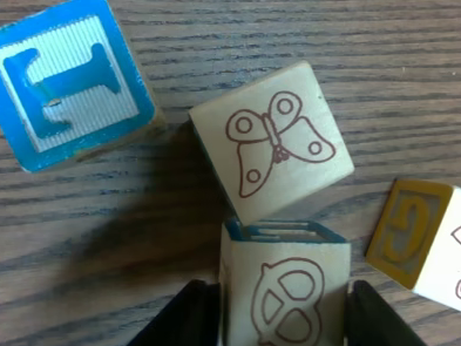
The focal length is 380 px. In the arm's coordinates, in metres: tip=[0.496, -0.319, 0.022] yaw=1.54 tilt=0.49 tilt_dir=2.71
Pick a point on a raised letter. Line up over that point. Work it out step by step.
Raised letter: pixel (58, 79)
Going straight down, the gripper lands at: (266, 302)
Offset right in the picture ≈ -0.046 m
Offset up in the picture ≈ 0.052 m
Picture right, in the arm's axes = (cos(yaw), sin(yaw)) = (cos(1.54), sin(1.54)) = (0.031, 1.000)
Picture up, in the arm's axes = (-sin(yaw), cos(yaw)) = (-1.000, 0.031)
Move = offset right × picture right + offset up × picture up = -0.046 × (0.031, 1.000) + 0.052 × (-1.000, 0.031) = (-0.053, -0.044) m
New position = tip + move = (0.496, -0.319) + (-0.053, -0.044) = (0.443, -0.363) m
Length of the move = √((-0.053)² + (-0.044)²) = 0.069 m
Lined up to begin with (within 0.02 m)? 0.069 ≥ 0.02, so no
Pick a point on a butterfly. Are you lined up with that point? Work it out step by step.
Butterfly: pixel (271, 148)
Going straight down, the gripper lands at: (266, 302)
Offset right in the picture ≈ -0.001 m
Offset up in the picture ≈ 0.038 m
Picture right, in the arm's axes = (cos(yaw), sin(yaw)) = (cos(1.54), sin(1.54)) = (0.031, 1.000)
Picture up, in the arm's axes = (-sin(yaw), cos(yaw)) = (-1.000, 0.031)
Move = offset right × picture right + offset up × picture up = -0.001 × (0.031, 1.000) + 0.038 × (-1.000, 0.031) = (-0.038, 0.000) m
New position = tip + move = (0.496, -0.319) + (-0.038, 0.000) = (0.458, -0.319) m
Length of the move = √((-0.038)² + 0.000²) = 0.038 m
Lined up (within 0.02 m)? 0.038 ≥ 0.02, so no
